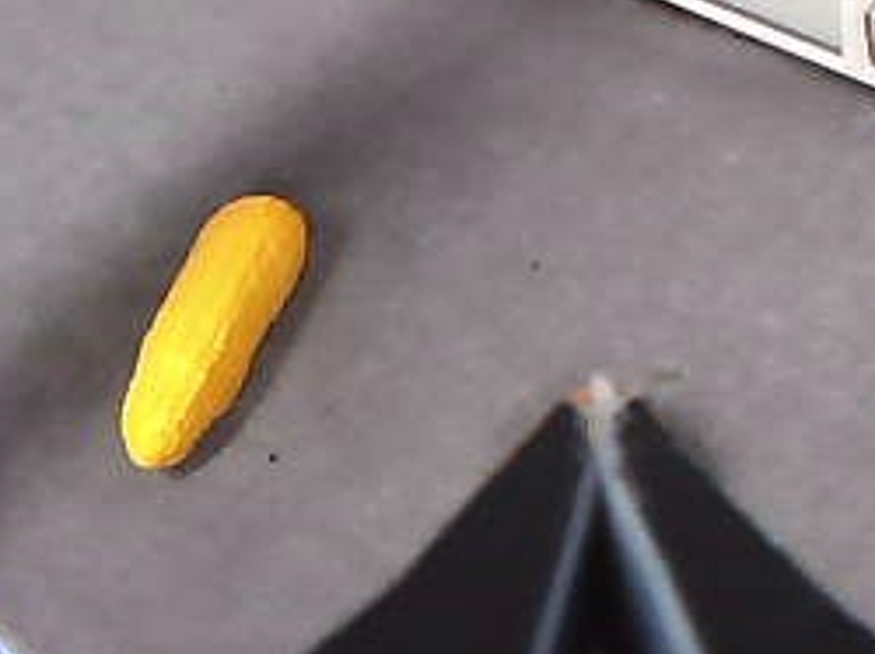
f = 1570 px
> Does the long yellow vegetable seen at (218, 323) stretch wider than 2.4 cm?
yes
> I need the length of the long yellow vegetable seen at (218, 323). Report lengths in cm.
around 13.2 cm
